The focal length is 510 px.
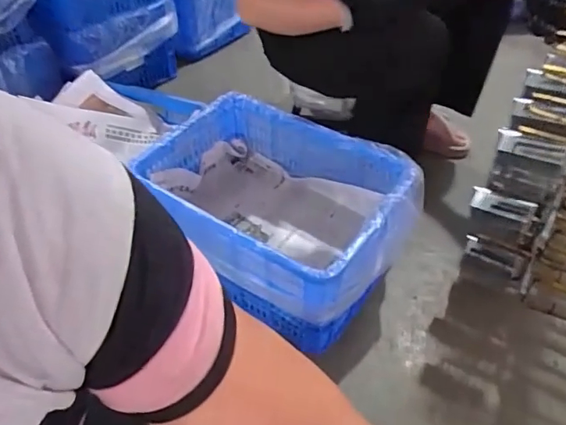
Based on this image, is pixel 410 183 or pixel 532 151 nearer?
pixel 532 151

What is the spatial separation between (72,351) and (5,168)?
7.8 cm

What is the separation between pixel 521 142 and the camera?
81.6 centimetres

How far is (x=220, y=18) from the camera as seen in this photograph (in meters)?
1.80

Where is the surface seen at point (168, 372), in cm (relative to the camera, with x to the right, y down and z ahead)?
(-5.9, 8.2, 26.2)

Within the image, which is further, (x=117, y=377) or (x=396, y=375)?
(x=396, y=375)

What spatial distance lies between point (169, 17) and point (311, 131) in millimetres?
782

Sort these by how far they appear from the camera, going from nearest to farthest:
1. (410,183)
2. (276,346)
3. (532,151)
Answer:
(276,346)
(532,151)
(410,183)

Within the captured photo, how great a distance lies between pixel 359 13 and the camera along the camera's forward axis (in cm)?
104.9

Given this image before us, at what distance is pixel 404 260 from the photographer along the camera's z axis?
1159 millimetres

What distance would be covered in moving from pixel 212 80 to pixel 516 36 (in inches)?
44.45

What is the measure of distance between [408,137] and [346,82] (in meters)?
0.21

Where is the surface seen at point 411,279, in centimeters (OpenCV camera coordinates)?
(28.4, 14.8, 113.2)

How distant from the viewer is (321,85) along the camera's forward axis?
1.25m

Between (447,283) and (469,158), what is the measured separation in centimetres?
42.8

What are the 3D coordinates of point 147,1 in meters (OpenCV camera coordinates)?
(-0.407, -0.630, 1.528)

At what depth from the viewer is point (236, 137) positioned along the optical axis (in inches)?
48.68

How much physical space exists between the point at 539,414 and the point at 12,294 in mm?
965

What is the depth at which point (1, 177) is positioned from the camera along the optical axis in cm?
18.1

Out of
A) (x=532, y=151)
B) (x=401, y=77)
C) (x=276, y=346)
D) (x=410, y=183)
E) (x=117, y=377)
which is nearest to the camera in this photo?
(x=117, y=377)

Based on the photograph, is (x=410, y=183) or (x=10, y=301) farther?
(x=410, y=183)

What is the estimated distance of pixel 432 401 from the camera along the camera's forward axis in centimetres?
93.0

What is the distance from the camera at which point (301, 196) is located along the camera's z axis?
47.26 inches
